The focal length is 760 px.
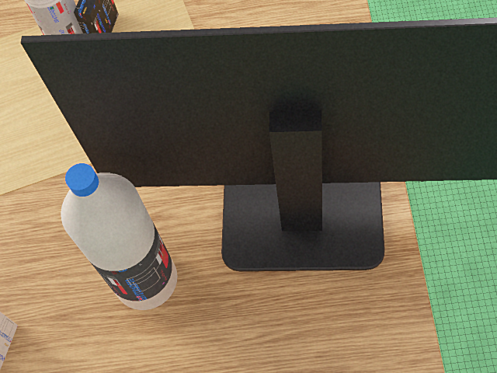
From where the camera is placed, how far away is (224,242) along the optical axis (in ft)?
3.403

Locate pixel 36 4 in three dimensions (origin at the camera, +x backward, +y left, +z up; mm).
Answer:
(-1092, 305, 262)

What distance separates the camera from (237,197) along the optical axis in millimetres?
1065

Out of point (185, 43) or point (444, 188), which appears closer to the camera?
point (185, 43)

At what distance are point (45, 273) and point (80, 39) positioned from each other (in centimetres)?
45.1

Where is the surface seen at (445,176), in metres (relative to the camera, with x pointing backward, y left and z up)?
(-0.937, -0.243, 0.012)

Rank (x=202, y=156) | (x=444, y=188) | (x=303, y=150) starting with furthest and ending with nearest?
(x=444, y=188) → (x=202, y=156) → (x=303, y=150)

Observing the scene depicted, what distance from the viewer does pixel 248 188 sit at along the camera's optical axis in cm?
107.0

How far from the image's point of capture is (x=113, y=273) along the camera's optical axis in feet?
2.899

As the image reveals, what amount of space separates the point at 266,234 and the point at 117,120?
300 millimetres

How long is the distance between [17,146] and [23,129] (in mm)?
30

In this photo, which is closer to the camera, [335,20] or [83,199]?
[83,199]

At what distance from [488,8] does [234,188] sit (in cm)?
127.6

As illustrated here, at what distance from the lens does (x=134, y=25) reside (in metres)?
1.224

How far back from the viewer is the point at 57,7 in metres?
1.108

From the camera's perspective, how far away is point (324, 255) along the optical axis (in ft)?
3.333

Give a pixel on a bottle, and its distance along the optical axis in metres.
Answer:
(118, 237), 0.807 metres

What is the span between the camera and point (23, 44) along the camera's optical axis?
710 millimetres

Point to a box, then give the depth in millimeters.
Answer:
[96, 15], 1154 millimeters
